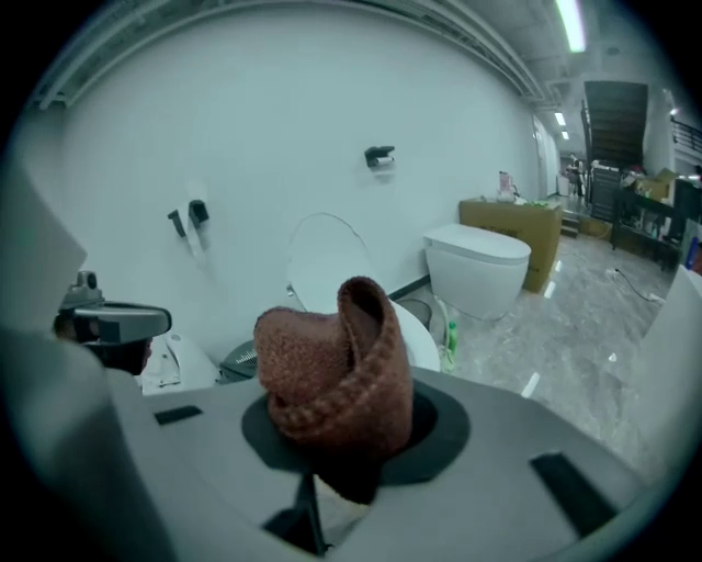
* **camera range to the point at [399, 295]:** 137 centimetres
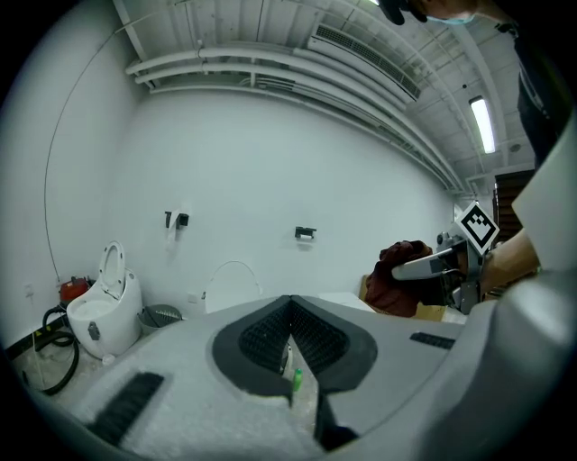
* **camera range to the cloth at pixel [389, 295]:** 17 centimetres
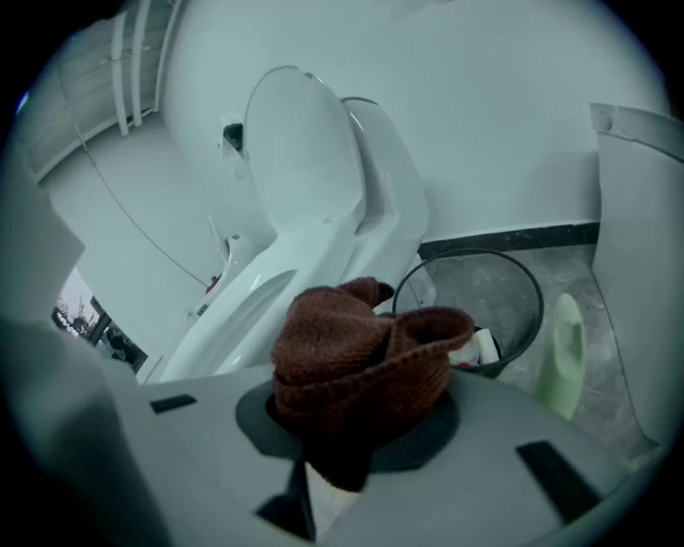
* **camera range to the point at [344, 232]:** 21 centimetres
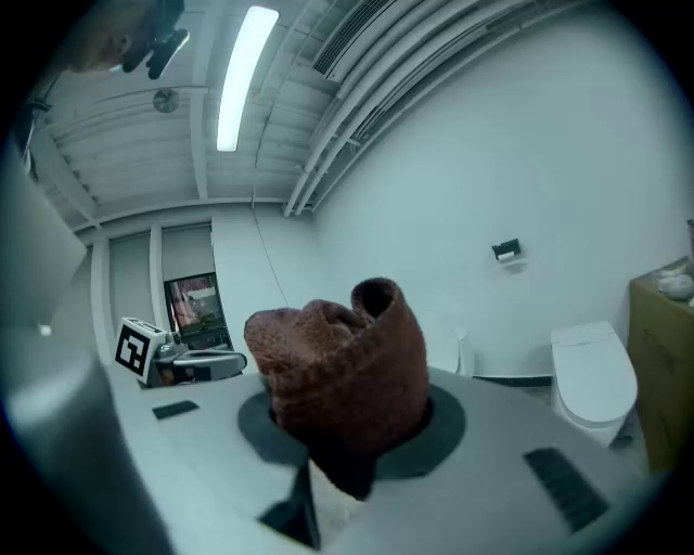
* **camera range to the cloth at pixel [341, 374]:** 5 centimetres
